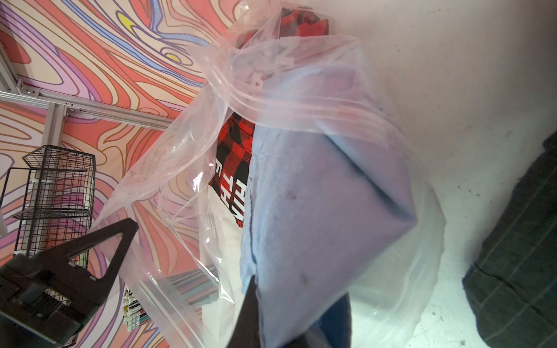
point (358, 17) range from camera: 233 mm
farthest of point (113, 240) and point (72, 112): Point (72, 112)
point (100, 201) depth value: 563 mm
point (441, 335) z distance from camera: 156 mm
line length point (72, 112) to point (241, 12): 573 mm
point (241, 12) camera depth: 424 mm
